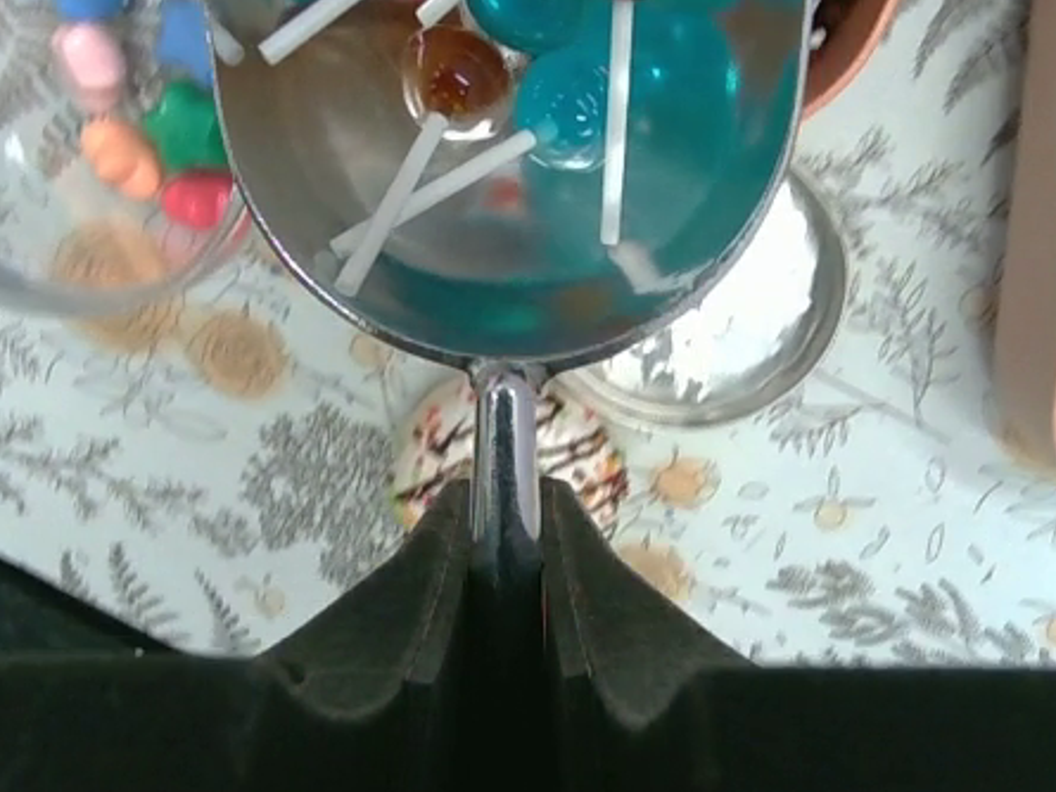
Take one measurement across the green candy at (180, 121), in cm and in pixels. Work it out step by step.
Physical span ≈ 2.2 cm
Edge pixels: (172, 84), (191, 170)
Apparent span = sqrt((191 - 172)^2 + (170 - 84)^2) = 88 px
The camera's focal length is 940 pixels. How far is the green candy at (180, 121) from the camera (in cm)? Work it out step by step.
Depth = focal length * physical span / apparent span = 940 * 2.2 / 88 = 23.5 cm
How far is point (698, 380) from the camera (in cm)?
27.9
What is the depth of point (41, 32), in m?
0.26
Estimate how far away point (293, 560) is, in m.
0.31
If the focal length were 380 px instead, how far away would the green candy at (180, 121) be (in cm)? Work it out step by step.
Depth = focal length * physical span / apparent span = 380 * 2.2 / 88 = 9.5 cm
